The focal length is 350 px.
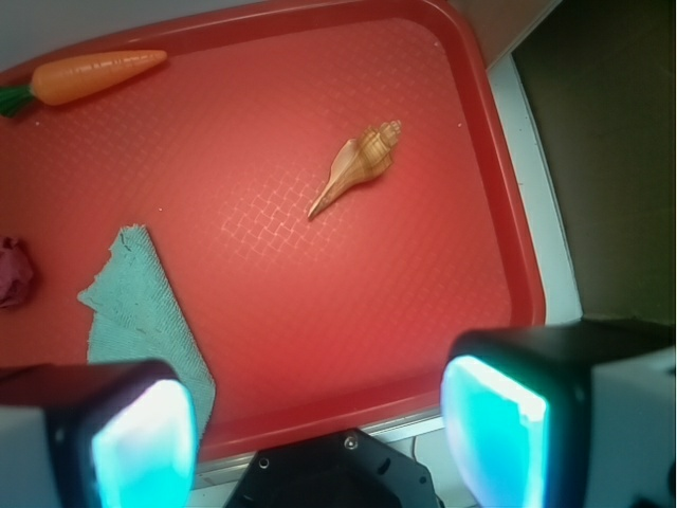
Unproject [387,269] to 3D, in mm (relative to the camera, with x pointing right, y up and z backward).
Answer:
(50, -8, -266)

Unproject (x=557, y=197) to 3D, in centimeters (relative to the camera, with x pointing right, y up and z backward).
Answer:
(19.9, 5.2, -28.4)

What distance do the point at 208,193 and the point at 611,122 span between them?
288 mm

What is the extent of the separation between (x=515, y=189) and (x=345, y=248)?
137 mm

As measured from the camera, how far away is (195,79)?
0.26 metres

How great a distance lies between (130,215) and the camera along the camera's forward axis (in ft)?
0.84

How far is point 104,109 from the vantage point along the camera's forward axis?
0.26 meters

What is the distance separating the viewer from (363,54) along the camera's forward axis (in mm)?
271

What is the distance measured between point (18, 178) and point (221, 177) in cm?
16.2

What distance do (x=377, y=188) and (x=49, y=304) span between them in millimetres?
263

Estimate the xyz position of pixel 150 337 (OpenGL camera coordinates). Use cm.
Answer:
(-12.5, -5.7, -25.1)

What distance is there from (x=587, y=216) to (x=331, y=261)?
0.20 meters

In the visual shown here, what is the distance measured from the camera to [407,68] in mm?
273

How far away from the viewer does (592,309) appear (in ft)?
0.90

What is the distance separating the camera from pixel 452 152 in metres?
0.27

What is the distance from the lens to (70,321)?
9.85 inches

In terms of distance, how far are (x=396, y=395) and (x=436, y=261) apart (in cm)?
10.4

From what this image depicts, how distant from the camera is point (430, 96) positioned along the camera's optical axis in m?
0.27
